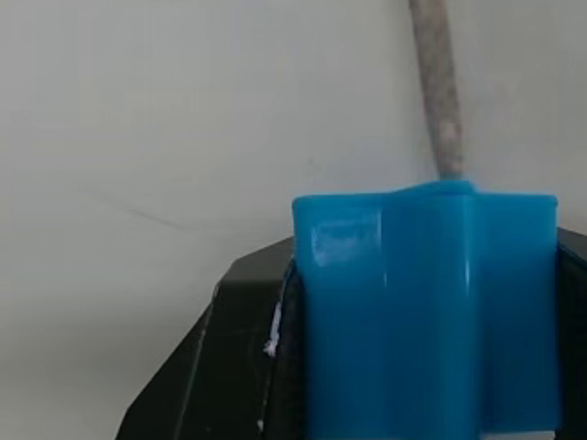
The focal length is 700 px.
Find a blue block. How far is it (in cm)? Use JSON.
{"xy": [432, 308], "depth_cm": 7.8}
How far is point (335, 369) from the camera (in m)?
0.082
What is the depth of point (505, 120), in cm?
10.3
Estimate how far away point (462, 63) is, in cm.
10.5
